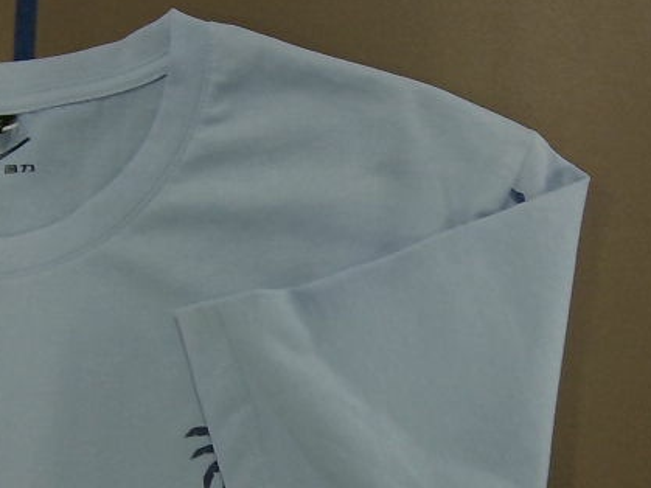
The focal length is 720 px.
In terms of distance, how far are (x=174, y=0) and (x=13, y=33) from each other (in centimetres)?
7.6

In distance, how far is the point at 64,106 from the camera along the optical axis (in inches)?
12.77

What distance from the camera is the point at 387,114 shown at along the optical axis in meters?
0.308

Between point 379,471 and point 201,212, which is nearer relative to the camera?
point 379,471

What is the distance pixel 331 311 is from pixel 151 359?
80 mm

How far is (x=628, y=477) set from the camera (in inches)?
11.25

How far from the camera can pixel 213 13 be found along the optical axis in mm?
322

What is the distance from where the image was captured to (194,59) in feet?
1.046

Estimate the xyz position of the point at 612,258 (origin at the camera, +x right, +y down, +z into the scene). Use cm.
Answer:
(11.9, 0.6, 29.5)

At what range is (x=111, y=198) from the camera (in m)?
0.319

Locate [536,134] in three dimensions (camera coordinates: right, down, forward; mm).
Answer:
(88, -46, 299)

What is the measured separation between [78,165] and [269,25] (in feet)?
0.344

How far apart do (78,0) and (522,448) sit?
27.5 cm

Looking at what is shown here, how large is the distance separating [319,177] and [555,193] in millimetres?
99

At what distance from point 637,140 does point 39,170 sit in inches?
10.19

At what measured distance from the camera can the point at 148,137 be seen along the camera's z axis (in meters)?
0.319

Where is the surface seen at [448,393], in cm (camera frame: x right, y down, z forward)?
(5.1, 6.2, 29.4)

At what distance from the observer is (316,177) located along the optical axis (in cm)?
31.0

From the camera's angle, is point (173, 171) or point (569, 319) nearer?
point (569, 319)

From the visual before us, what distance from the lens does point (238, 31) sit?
31.8 cm
